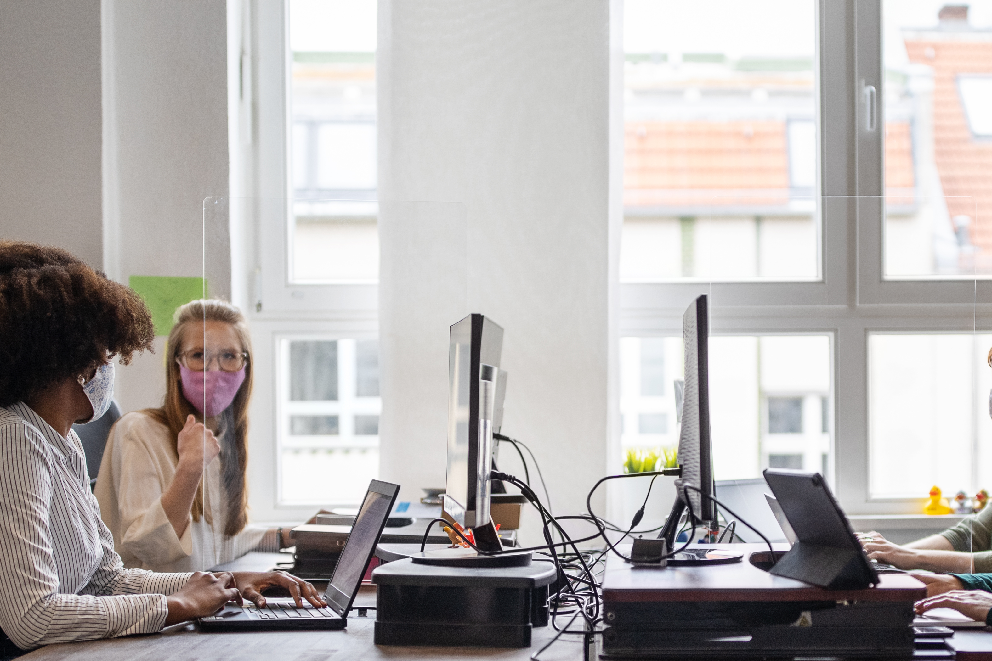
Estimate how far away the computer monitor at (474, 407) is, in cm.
222.3
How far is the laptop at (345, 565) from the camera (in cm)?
229.9
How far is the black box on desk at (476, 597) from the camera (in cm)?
205.9
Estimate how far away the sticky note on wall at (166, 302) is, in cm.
369.7
